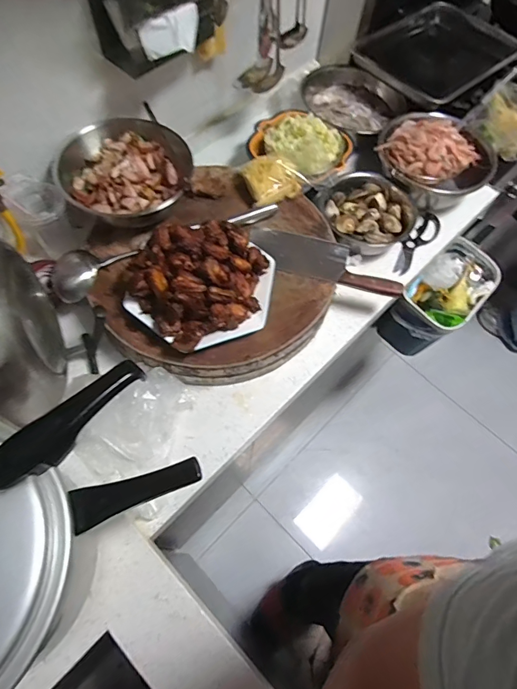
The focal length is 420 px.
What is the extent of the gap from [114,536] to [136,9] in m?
0.792

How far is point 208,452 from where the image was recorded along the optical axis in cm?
71.1

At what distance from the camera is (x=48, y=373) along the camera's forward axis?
0.588 m

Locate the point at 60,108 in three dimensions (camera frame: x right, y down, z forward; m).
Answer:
(-0.354, -0.421, 0.750)

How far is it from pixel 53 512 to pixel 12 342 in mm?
215

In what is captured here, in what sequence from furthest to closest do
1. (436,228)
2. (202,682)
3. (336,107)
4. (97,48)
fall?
1. (336,107)
2. (436,228)
3. (97,48)
4. (202,682)

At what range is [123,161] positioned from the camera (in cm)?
76.5

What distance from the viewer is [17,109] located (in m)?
0.714

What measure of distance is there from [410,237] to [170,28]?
60.0 centimetres

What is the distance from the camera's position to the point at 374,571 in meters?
0.712

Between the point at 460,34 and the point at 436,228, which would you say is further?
the point at 460,34

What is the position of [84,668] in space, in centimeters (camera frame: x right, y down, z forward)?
(-29.4, 54.7, 70.9)

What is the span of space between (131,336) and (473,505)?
1357 mm

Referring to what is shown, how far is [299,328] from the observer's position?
0.734m

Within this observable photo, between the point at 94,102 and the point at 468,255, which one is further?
the point at 468,255

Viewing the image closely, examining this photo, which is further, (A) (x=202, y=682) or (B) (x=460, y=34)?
(B) (x=460, y=34)

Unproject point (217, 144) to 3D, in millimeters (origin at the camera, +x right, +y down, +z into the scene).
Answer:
(-102, -492, 1032)

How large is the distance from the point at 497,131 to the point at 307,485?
119.3 centimetres

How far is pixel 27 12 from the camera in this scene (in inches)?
25.79

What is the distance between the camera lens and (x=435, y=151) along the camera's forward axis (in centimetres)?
85.5

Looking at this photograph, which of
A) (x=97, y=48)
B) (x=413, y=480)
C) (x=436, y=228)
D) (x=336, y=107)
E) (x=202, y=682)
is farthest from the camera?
(x=413, y=480)

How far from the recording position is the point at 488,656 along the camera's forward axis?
0.222 metres

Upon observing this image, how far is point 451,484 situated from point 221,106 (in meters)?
1.407
